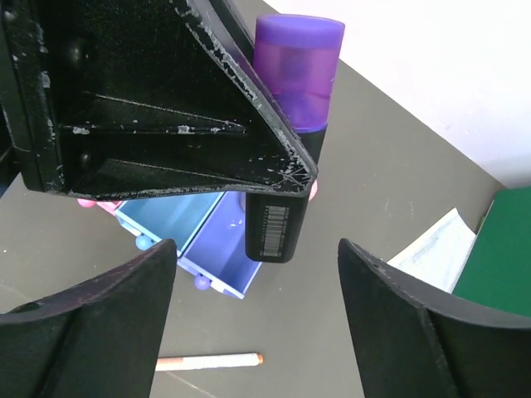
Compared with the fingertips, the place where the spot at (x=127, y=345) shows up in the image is lower.
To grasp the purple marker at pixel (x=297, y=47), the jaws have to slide right.
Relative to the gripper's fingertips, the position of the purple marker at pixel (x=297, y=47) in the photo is higher.
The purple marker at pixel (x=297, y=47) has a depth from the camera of 9 cm.
